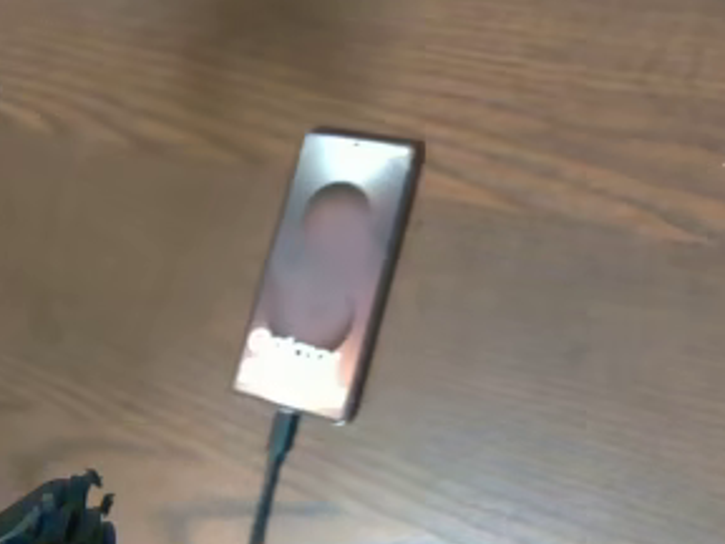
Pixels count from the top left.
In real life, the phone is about 16.2 cm long.
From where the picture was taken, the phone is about 47.8 cm away.
